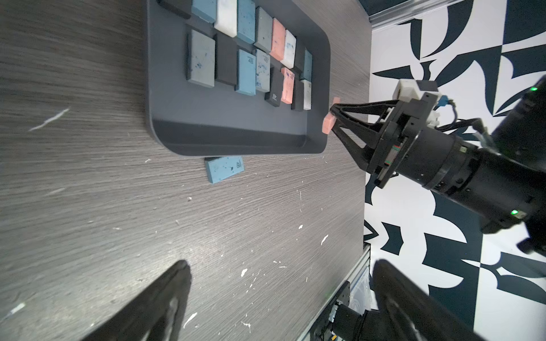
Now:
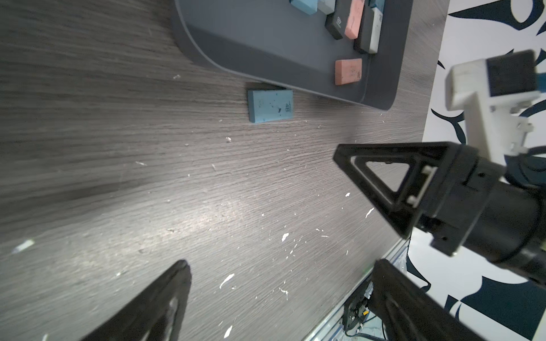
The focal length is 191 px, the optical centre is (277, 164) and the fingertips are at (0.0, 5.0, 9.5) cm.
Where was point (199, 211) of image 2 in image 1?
[164, 260]
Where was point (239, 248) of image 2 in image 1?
[200, 288]
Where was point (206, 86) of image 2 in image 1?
[170, 163]
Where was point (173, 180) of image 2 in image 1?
[142, 237]
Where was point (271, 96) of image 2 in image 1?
[223, 160]
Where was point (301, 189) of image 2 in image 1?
[256, 228]
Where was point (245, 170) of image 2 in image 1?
[204, 220]
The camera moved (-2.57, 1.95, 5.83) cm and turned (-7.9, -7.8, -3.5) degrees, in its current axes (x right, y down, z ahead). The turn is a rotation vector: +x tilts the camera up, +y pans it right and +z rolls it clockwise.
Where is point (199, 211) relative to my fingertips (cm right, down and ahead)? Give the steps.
Match in image 1: (164, 260)
Lens distortion: small
Corrected for the turn = (164, 260) rotated by (7.9, 7.8, 3.5) degrees = (197, 219)
Shift in y = 219 − 211 = 8 px, too small to triangulate
Depth ≈ 15.1 cm
Right of the camera ≈ -6.2 cm
Down from the camera ≈ 3.5 cm
Offset = (right, down, depth) − fingertips = (-6.2, 3.5, 15.1) − (0.0, 5.0, 9.5) = (-6.2, -1.5, 5.6) cm
Between the fingers? no
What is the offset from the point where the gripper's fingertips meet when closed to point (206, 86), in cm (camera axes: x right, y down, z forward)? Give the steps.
Match in image 1: (170, 163)
Lens distortion: small, but non-square pixels can throw off triangulation
Depth ≈ 13.7 cm
Right of the camera ≈ -5.2 cm
Down from the camera ≈ -5.2 cm
Offset = (right, down, depth) − fingertips = (-5.2, -5.2, 13.7) − (0.0, 5.0, 9.5) = (-5.2, -10.2, 4.2) cm
Between the fingers? no
